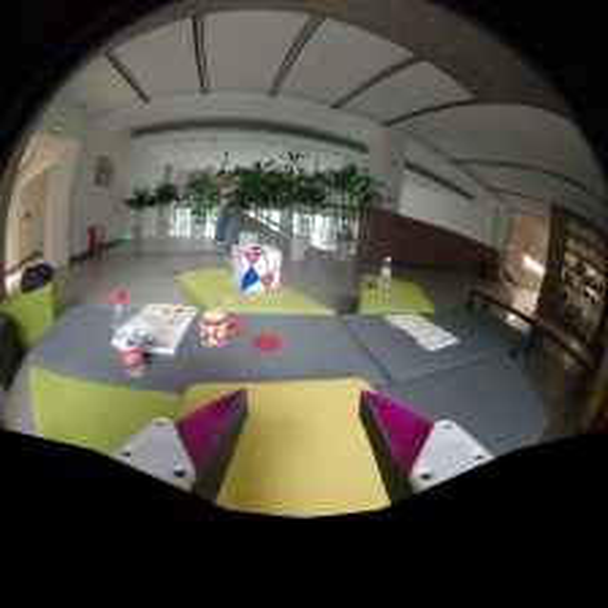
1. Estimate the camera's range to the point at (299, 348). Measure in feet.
It's about 2.5ft away.
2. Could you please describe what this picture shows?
A wide fisheye view from behind a gripper with purple-lined fingers shows a grey padded surface holding several everyday items, in a bright indoor lobby with potted plants in the background.
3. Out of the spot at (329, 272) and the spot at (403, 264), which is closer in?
Going with the spot at (329, 272).
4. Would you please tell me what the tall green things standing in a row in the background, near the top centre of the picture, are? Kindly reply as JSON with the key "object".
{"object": "potted plants"}
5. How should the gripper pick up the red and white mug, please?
Please grasp it gently by its handle or around its sides, keeping it upright in case there is anything inside.
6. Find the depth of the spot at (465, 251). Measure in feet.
Estimated at 18.4ft.
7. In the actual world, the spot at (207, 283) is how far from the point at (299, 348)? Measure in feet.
Somewhere around 2.4ft.
